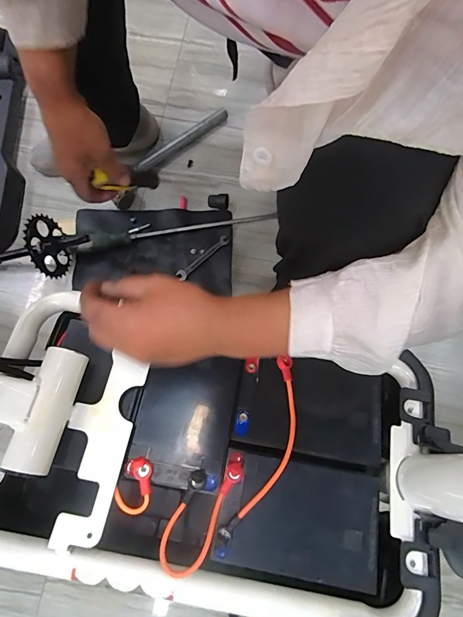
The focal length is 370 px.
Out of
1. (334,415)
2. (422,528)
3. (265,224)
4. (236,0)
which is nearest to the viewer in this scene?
(236,0)

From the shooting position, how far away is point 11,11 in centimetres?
32.2

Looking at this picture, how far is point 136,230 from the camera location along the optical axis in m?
0.69

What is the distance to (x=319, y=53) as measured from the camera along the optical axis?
0.17 meters

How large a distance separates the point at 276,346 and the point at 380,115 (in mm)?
179

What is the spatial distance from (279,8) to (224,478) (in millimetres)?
364

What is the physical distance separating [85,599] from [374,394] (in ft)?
1.80

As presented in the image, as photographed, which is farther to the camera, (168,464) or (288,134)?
(168,464)

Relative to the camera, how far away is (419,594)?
0.31m

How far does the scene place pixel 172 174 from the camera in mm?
730

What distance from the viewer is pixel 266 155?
235 mm

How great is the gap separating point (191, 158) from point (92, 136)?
1.154ft

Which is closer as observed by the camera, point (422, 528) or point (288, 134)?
point (288, 134)

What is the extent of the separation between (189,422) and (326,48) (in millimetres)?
323

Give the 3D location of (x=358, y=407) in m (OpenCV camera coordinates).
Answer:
(0.132, 0.103, 0.382)

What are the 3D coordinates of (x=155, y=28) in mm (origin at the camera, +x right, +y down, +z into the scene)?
(-166, -617, 809)

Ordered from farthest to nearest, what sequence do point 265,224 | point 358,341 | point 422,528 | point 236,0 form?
point 265,224, point 422,528, point 358,341, point 236,0

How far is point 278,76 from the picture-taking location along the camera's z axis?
687mm

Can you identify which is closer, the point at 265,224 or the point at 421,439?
the point at 421,439

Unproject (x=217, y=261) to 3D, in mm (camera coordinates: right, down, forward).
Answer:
(-27, -88, 685)

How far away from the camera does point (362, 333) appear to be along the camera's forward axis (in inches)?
10.93

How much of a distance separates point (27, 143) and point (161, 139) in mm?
287

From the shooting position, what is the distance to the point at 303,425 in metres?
0.39
